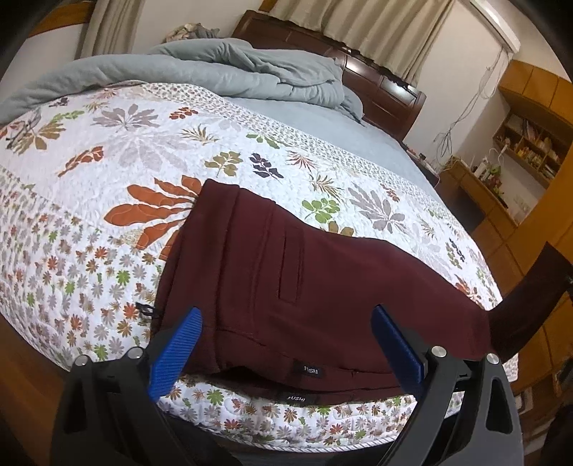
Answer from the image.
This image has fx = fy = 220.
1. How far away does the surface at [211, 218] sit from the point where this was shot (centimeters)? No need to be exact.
approximately 20 centimetres
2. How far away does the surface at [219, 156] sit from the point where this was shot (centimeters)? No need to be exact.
approximately 35 centimetres
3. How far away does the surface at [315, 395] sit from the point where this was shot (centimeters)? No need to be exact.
approximately 15 centimetres
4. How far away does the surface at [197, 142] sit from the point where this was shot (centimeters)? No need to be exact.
approximately 35 centimetres
